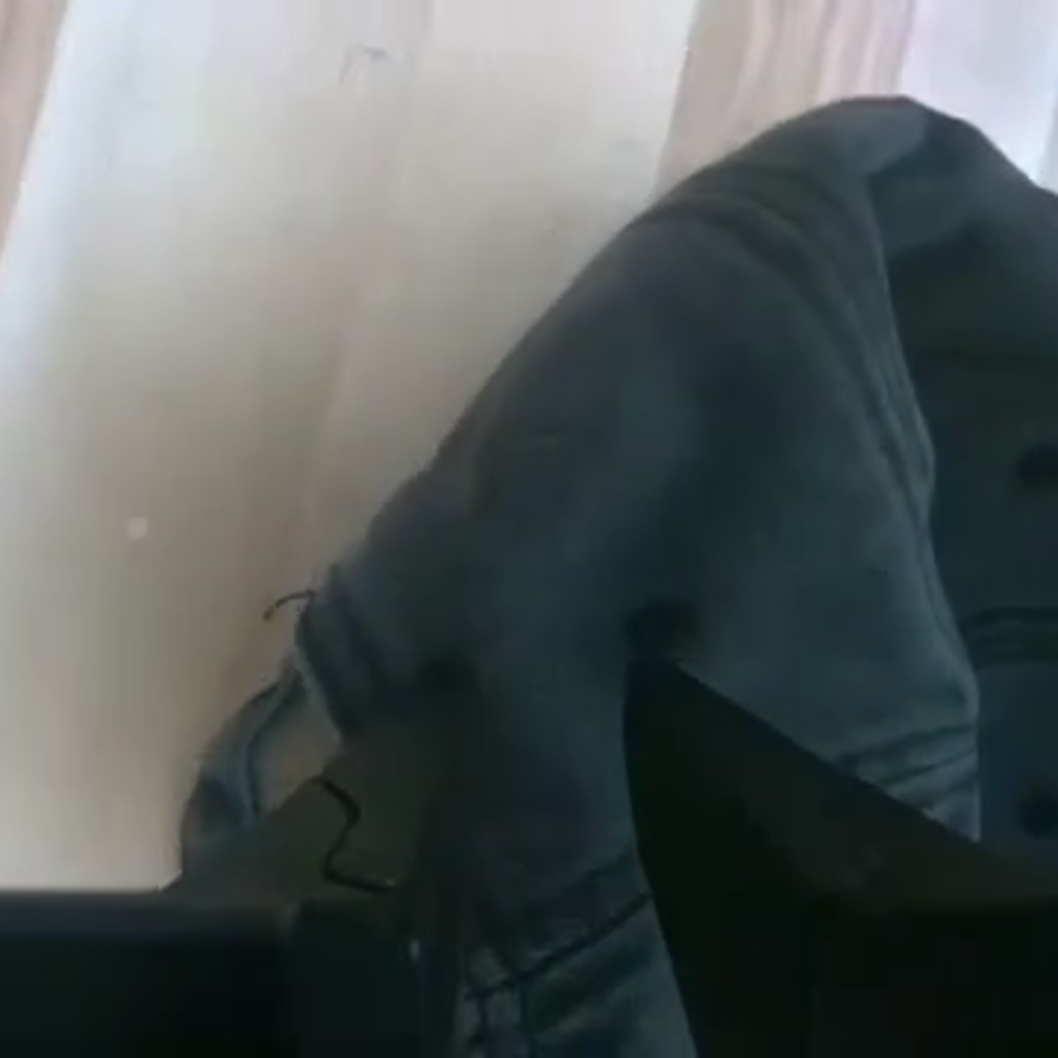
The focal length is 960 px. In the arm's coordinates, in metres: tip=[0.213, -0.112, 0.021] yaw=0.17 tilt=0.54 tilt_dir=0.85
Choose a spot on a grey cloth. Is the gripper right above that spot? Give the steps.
Grey cloth: pixel (886, 427)
Going straight down, the gripper lands at: (543, 699)
Offset right in the picture ≈ 0.048 m
Offset up in the picture ≈ 0.033 m
Picture right, in the arm's axes = (cos(yaw), sin(yaw)) = (cos(0.17), sin(0.17)) = (0.986, 0.169)
Picture up, in the arm's axes = (-sin(yaw), cos(yaw)) = (-0.169, 0.986)
Move = offset right · picture right + offset up · picture up = 0.048 · (0.986, 0.169) + 0.033 · (-0.169, 0.986) = (0.042, 0.041) m
New position = tip + move = (0.213, -0.112) + (0.042, 0.041) = (0.255, -0.071) m
Distance to move = √(0.042² + 0.041²) = 0.059 m
Lined up (within 0.02 m)? 0.059 ≥ 0.02, so no
